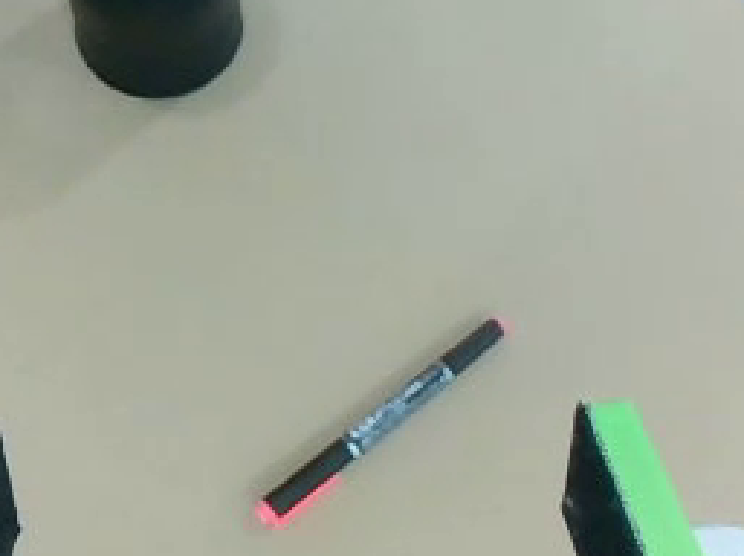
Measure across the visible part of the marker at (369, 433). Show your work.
Actual size ~ 13.5 cm
Edges: (261, 522), (503, 324)
Apparent size = sqrt((503 - 261)**2 + (522 - 324)**2) = 313 px
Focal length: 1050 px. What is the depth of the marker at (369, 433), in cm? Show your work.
Depth = focal length * actual size / apparent size = 1050 * 13.5 / 313 = 45.3 cm
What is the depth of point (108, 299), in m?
0.455
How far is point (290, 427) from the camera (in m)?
0.436
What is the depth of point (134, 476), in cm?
42.6
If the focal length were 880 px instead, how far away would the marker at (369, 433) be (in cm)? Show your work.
Depth = focal length * actual size / apparent size = 880 * 13.5 / 313 = 38.0 cm
